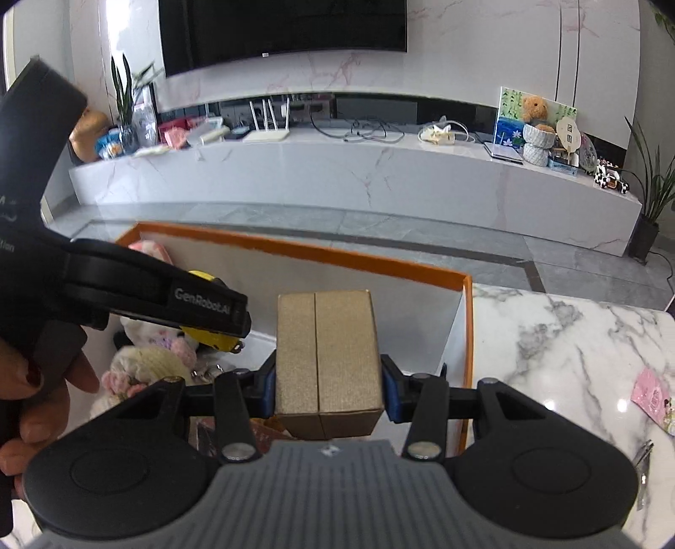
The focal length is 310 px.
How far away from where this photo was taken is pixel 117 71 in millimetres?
1087

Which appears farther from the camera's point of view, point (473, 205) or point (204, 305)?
point (473, 205)

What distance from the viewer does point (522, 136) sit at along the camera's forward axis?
1.072 metres

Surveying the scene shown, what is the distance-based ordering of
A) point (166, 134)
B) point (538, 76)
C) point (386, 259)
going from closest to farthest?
point (386, 259) < point (538, 76) < point (166, 134)

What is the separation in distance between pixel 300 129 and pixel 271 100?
0.674ft

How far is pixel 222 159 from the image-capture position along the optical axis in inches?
50.42

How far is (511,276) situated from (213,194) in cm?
133.2

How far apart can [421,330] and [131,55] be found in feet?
6.685

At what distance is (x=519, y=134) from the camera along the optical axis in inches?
42.28

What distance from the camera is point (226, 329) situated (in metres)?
0.120

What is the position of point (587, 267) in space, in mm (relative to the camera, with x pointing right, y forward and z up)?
(1049, 988, 75)

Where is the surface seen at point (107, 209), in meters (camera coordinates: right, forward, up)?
(-1.410, 1.583, 0.478)

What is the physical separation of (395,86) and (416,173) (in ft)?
1.362

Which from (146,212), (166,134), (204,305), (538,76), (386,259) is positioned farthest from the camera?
(146,212)

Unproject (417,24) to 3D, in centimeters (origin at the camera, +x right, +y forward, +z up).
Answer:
(34.4, 92.1, 105.1)

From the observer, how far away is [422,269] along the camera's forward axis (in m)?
0.187

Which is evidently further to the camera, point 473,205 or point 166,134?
point 166,134

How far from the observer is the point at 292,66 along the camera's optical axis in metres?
1.160

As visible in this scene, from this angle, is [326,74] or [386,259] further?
[326,74]

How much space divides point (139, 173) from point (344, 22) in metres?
1.278

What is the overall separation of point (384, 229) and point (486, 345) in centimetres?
96.2

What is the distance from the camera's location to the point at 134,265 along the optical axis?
8.5 cm

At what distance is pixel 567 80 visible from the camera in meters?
0.855
